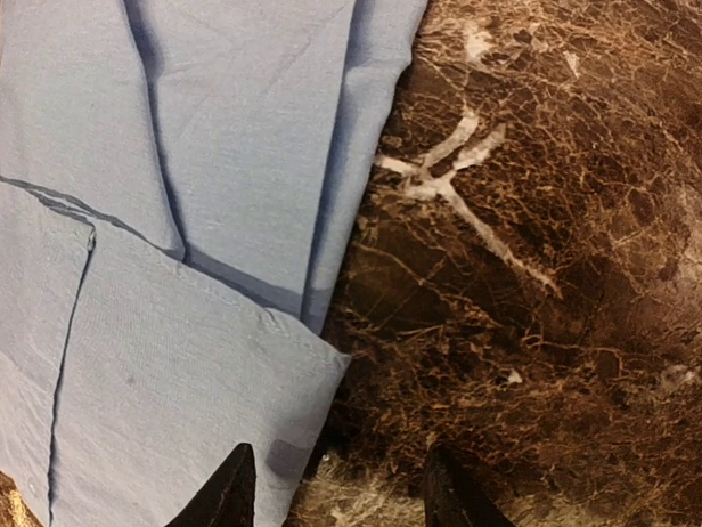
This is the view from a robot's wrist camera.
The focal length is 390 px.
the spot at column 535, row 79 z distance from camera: 9.9 cm
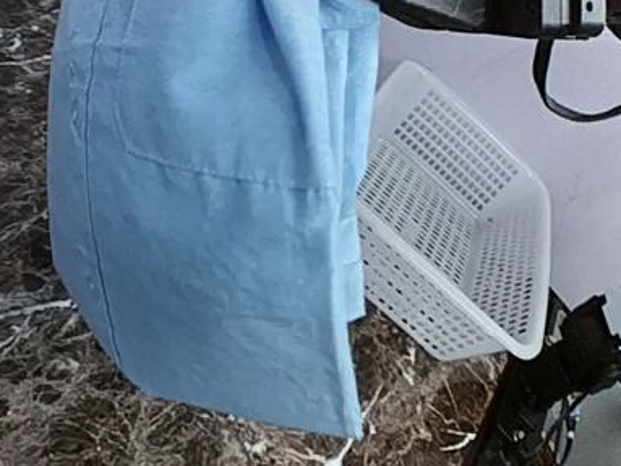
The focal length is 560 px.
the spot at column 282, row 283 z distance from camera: 18.5 cm
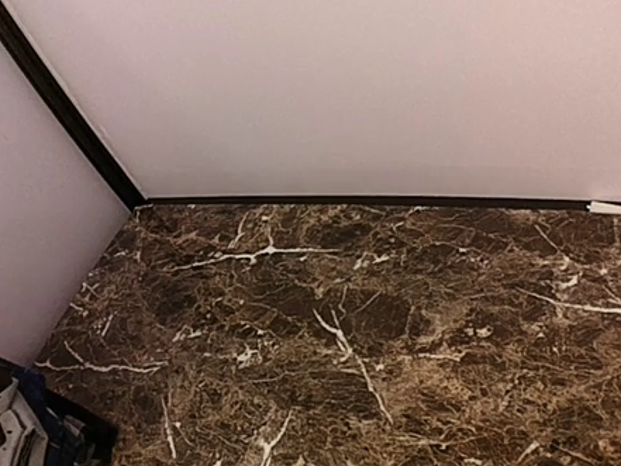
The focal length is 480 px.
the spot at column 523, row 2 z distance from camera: 38.8 cm
